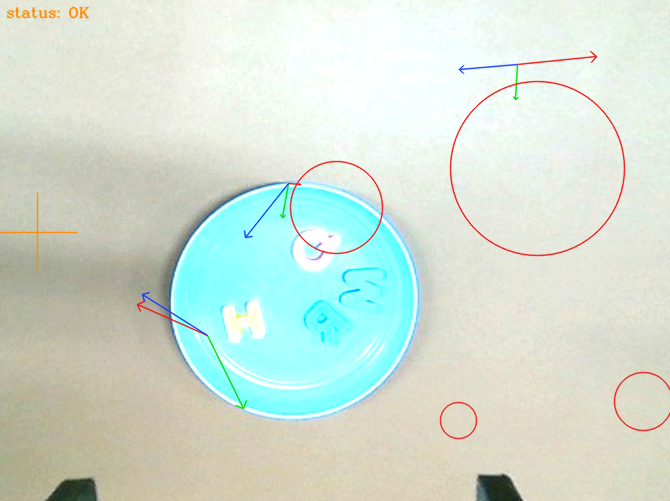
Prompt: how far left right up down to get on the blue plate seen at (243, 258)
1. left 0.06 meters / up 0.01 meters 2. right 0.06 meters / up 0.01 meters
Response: 1. left 0.06 meters / up 0.01 meters

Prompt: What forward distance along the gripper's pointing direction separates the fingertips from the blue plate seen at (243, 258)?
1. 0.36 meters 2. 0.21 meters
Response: 1. 0.36 meters

